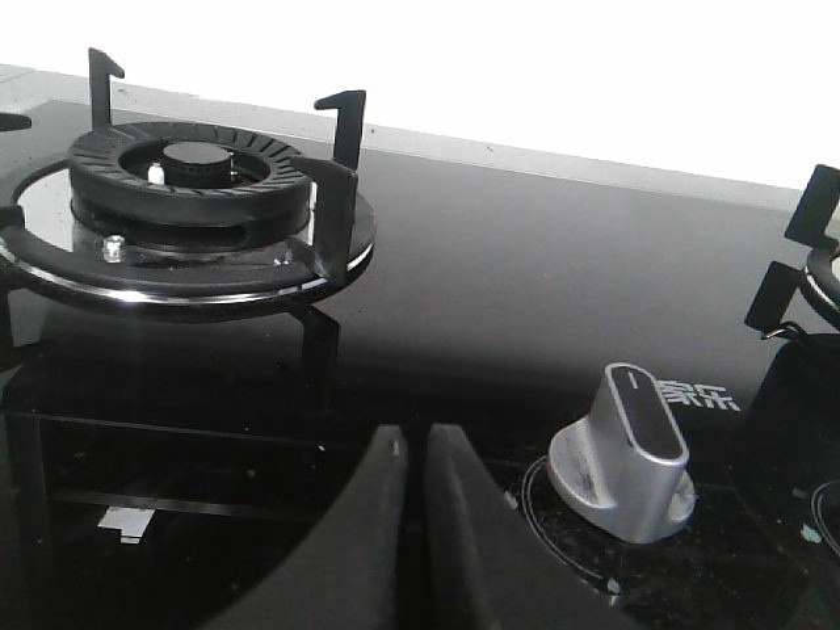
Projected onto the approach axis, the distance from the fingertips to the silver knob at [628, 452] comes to 0.043 meters.
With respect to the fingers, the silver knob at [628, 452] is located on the right.
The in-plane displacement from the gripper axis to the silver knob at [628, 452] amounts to 0.054 meters to the right and 0.026 meters down.
